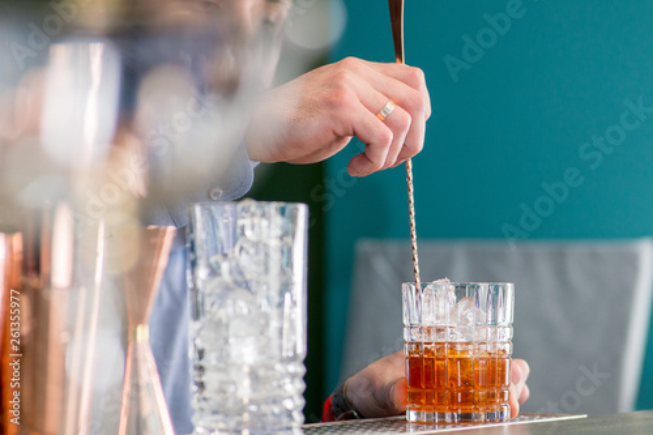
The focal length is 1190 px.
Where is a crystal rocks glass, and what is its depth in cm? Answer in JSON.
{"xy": [457, 352], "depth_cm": 83.9}
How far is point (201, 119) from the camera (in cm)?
96.2
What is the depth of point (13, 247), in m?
0.634
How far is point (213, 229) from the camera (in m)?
0.642
